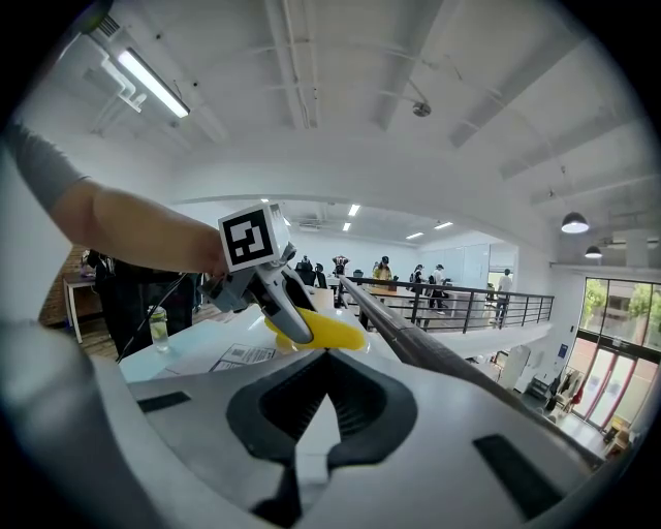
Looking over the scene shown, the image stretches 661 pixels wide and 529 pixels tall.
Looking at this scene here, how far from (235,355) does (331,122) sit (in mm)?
2991

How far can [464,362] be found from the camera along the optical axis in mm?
204

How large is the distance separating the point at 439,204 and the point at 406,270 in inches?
129.02

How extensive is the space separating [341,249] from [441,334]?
3518 mm

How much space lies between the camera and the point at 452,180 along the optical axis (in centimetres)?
203.1

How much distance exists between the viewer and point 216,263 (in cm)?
20.7

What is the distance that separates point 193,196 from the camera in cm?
202.5

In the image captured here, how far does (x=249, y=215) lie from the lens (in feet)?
0.541

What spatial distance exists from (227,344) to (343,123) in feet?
9.816

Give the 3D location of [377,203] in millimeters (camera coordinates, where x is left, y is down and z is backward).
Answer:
(-655, -911, -2043)

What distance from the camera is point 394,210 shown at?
2.163 m

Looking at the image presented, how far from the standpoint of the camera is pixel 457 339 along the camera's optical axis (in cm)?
218.5

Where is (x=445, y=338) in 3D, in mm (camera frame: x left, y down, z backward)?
(-2034, 1241, -2262)

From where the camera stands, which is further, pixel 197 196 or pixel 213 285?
pixel 197 196

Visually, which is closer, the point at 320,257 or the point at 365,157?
the point at 365,157

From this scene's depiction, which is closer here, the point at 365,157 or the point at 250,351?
the point at 250,351

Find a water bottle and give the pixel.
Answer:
[158,330]

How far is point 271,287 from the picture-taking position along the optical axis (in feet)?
0.612

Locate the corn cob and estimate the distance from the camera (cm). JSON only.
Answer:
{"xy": [326, 334], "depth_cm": 21.8}
